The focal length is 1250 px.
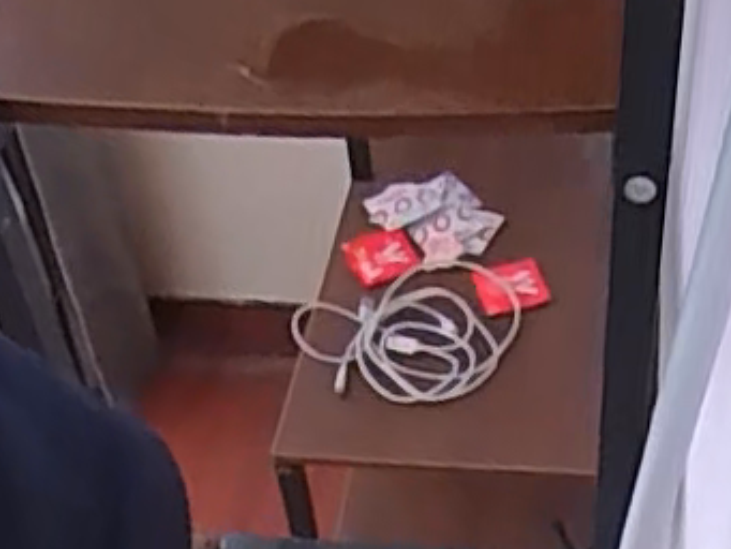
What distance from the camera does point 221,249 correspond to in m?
1.785

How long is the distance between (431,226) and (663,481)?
2.174 ft

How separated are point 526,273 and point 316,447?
10.38 inches

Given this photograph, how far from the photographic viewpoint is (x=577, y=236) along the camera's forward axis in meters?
1.245

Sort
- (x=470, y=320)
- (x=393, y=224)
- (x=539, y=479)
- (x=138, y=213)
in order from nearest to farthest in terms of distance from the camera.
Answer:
(x=539, y=479)
(x=470, y=320)
(x=393, y=224)
(x=138, y=213)

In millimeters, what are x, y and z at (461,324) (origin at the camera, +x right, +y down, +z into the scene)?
(87, 45, 1121)

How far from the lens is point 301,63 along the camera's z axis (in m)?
0.545

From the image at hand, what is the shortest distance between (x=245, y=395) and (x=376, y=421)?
906 mm

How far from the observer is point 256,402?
6.436 feet

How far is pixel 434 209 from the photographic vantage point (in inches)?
49.20

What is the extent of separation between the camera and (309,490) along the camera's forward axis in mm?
1087

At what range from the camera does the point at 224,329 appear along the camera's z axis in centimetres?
189.8

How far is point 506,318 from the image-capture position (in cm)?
113.9

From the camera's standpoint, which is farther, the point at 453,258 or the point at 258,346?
the point at 258,346

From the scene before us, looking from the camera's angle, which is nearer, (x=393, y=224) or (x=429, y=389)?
(x=429, y=389)

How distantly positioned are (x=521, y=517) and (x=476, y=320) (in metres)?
0.189

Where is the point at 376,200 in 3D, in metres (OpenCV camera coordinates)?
(0.011, -0.075, 1.279)

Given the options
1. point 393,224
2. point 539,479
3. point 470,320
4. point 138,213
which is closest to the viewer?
point 539,479

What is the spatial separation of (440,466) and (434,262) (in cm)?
24.4

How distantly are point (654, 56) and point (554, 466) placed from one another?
0.333 metres

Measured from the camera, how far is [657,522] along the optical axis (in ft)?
1.976

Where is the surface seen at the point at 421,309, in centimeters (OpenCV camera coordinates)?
(5.1, 3.3, 115.0)

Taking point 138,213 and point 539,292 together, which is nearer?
point 539,292
